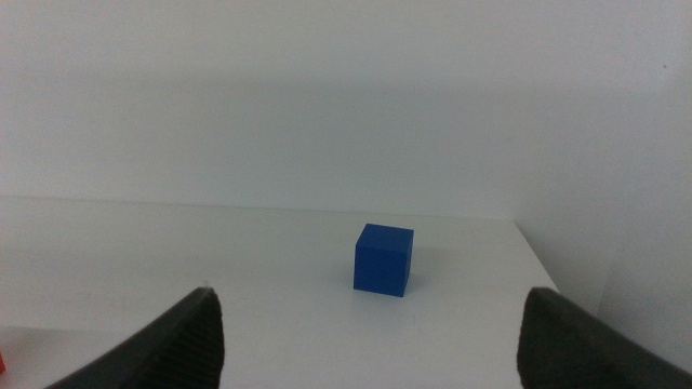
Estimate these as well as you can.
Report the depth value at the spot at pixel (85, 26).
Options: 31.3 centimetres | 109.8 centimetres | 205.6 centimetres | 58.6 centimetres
58.6 centimetres
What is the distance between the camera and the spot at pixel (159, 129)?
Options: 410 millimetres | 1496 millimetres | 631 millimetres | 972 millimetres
631 millimetres
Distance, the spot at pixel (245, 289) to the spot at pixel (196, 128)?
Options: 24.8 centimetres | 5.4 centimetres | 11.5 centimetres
24.8 centimetres
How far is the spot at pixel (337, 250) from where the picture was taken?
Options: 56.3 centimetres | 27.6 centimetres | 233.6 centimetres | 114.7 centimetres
56.3 centimetres
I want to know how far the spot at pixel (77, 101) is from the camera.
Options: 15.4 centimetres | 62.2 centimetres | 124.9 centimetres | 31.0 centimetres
62.2 centimetres
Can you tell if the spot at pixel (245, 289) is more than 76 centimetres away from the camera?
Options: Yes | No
No
